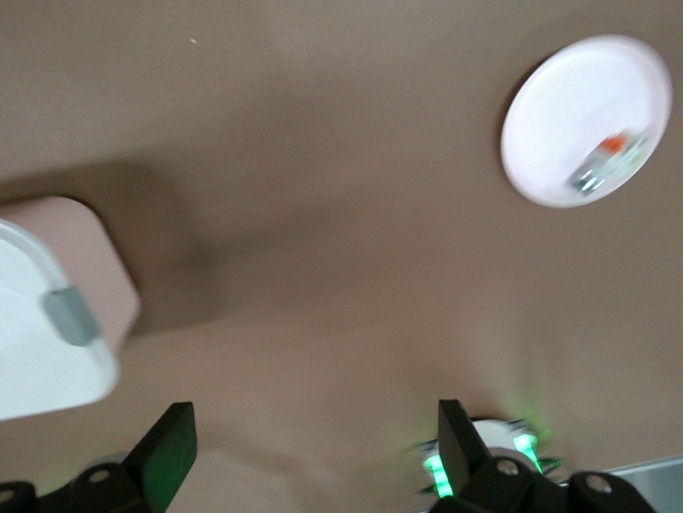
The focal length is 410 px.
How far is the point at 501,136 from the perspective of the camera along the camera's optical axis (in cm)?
49.3

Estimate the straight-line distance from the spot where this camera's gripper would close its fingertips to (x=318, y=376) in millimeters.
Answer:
518

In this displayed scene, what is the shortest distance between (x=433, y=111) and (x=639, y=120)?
244 mm

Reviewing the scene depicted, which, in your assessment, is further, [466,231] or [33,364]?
[466,231]

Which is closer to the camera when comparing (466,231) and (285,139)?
(285,139)

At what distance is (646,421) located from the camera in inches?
28.61

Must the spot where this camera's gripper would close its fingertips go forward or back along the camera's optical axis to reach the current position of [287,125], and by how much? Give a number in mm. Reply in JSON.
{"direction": "forward", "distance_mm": 320}

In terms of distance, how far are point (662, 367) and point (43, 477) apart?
3.654ft

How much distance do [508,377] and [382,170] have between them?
16.08 inches

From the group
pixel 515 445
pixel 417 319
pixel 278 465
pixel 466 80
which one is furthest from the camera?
pixel 278 465

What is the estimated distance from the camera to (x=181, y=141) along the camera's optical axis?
0.490 metres

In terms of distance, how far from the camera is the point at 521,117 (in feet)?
1.572

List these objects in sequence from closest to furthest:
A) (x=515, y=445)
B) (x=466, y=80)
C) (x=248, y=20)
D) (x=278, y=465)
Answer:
(x=248, y=20)
(x=466, y=80)
(x=515, y=445)
(x=278, y=465)

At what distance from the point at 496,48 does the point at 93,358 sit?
0.553 m

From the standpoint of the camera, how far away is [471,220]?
0.543 metres

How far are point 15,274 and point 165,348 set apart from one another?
10.90 inches

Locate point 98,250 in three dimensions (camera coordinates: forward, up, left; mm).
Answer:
(499, 9, 298)

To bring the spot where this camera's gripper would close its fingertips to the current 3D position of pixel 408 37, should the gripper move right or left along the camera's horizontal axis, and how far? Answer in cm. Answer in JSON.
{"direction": "right", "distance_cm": 8.0}

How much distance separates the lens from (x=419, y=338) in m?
0.631

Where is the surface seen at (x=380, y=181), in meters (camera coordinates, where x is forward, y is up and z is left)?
(0.517, 0.096, -0.046)

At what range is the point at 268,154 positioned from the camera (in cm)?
49.9

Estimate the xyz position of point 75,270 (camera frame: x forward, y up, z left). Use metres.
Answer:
(0.436, -0.014, 0.286)

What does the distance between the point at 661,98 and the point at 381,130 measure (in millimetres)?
318

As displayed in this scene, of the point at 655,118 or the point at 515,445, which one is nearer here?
the point at 655,118

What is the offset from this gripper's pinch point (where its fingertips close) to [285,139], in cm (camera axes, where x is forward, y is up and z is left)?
(32.7, 20.1, 5.9)

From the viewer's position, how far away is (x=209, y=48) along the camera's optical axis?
1.459 ft

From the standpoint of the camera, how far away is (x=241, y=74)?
1.500 feet
